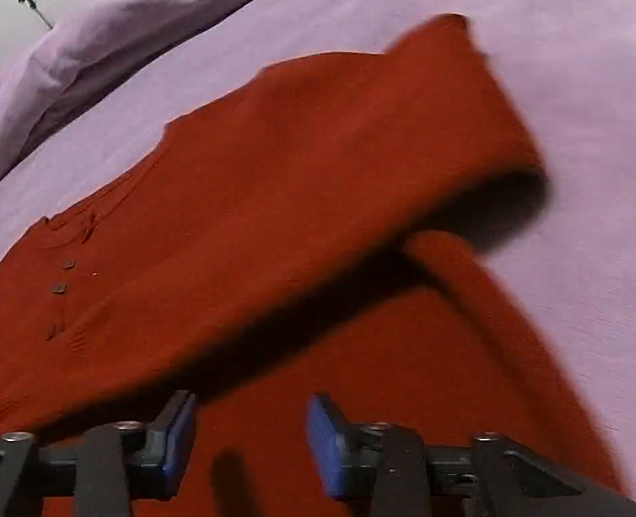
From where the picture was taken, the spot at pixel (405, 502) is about 6.9 cm away.
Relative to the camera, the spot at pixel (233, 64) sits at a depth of 48.8 cm.
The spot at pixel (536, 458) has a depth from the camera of 8.1 cm.
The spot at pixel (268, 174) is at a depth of 29.0 cm.
